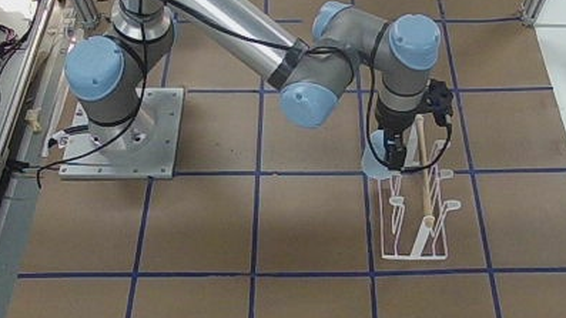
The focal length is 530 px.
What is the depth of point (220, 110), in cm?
127.4
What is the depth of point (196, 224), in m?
1.12
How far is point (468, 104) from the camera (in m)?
1.28
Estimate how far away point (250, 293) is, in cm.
104.4
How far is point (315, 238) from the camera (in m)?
1.11
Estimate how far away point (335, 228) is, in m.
1.11
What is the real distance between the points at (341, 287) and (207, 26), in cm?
56.6
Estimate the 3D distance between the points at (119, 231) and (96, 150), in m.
0.20
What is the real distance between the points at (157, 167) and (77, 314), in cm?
35.1
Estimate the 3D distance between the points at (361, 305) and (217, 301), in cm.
28.3
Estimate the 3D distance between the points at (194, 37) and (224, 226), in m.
0.57
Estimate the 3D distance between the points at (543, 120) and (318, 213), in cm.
59.3
